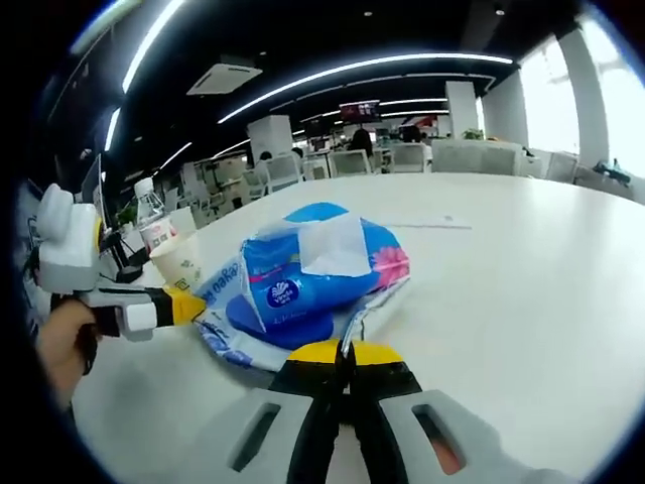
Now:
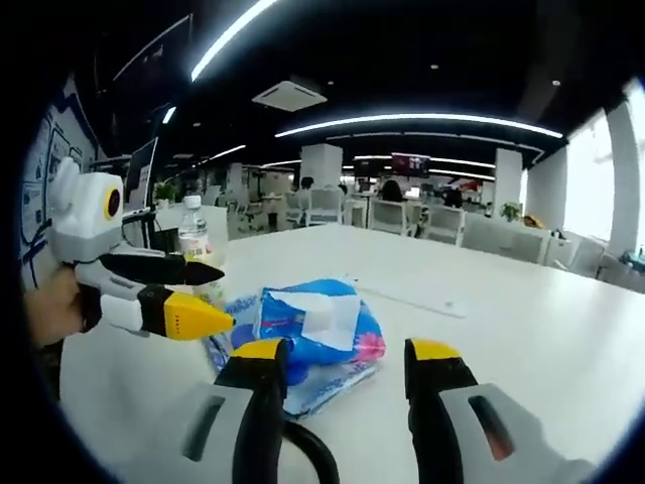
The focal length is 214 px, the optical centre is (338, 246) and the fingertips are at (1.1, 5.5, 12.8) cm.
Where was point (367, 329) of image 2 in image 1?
[380, 245]
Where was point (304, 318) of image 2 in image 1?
[299, 250]
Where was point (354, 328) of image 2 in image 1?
[366, 247]
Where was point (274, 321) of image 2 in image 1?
[265, 272]
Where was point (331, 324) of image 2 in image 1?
[332, 244]
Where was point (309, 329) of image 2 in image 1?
[308, 259]
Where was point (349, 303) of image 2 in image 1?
[349, 221]
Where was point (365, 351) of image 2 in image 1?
[387, 271]
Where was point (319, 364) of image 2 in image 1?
[339, 305]
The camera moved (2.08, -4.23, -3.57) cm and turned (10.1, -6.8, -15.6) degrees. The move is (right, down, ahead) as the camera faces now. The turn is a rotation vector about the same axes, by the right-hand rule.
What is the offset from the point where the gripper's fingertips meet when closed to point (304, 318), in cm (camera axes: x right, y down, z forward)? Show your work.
Match in image 1: (299, 250)
Lens distortion: too large to triangulate
Estimated depth ≈ 19.8 cm
Right of the camera ≈ -3.3 cm
Down from the camera ≈ 7.0 cm
Offset = (right, down, depth) - fingertips = (-3.3, 7.0, 19.8) - (1.1, 5.5, 12.8) = (-4.4, 1.5, 7.0) cm
If I closed now, would that point be between the fingertips? no
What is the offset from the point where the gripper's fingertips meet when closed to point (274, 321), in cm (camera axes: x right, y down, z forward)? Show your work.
Match in image 1: (265, 272)
Lens distortion: too large to triangulate
Estimated depth ≈ 19.6 cm
Right of the camera ≈ -6.4 cm
Down from the camera ≈ 7.5 cm
Offset = (right, down, depth) - fingertips = (-6.4, 7.5, 19.6) - (1.1, 5.5, 12.8) = (-7.5, 2.0, 6.8) cm
If I closed now, would that point be between the fingertips? no
